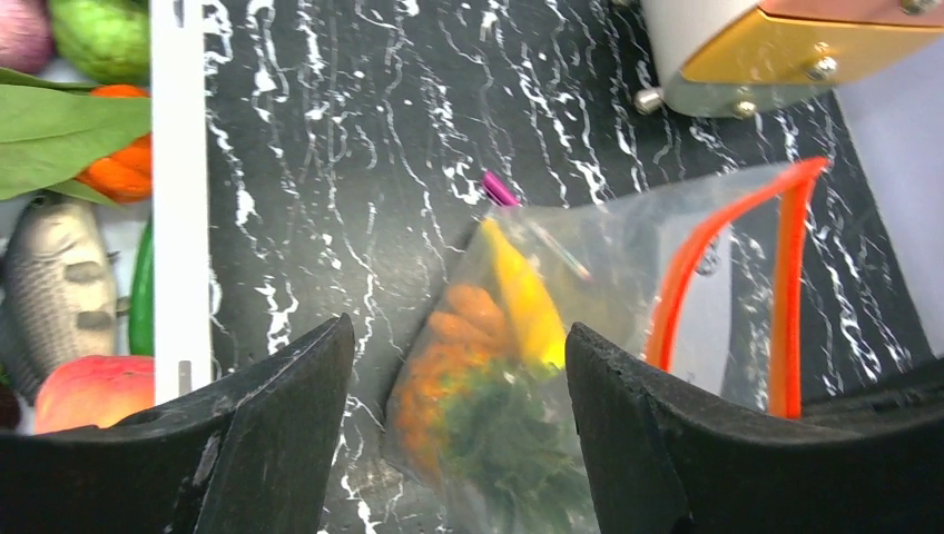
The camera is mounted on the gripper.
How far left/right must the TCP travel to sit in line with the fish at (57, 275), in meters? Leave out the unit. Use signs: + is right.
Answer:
-0.252
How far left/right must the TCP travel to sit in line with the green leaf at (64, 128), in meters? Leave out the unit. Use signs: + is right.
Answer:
-0.234
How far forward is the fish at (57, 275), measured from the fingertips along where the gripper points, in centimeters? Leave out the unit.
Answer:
10.5
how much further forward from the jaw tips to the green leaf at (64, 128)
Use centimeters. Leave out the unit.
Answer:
16.1
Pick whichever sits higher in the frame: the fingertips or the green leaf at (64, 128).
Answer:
the green leaf at (64, 128)
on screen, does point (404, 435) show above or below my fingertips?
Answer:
below
